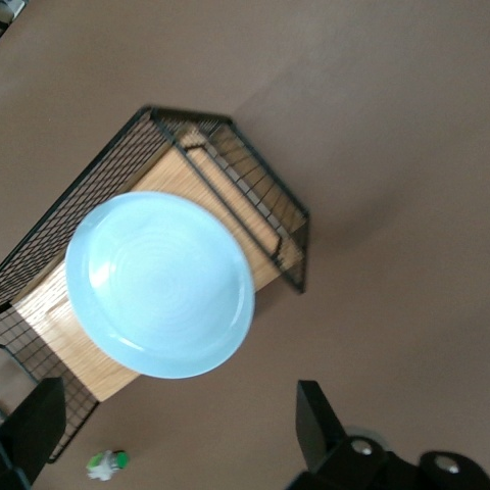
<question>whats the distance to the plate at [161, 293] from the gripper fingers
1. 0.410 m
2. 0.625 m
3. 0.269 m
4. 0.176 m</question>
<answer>4.</answer>
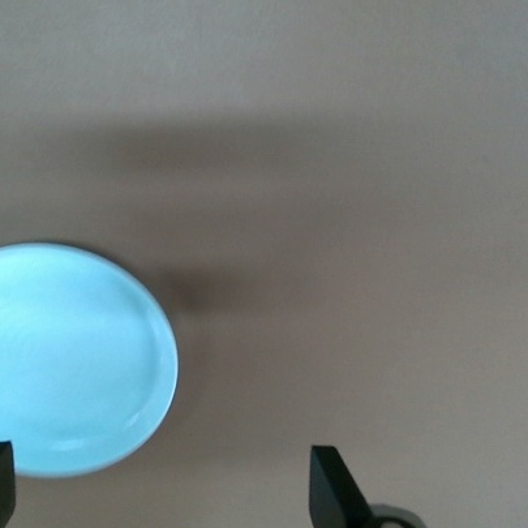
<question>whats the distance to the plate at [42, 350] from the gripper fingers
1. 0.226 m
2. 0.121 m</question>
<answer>1.</answer>
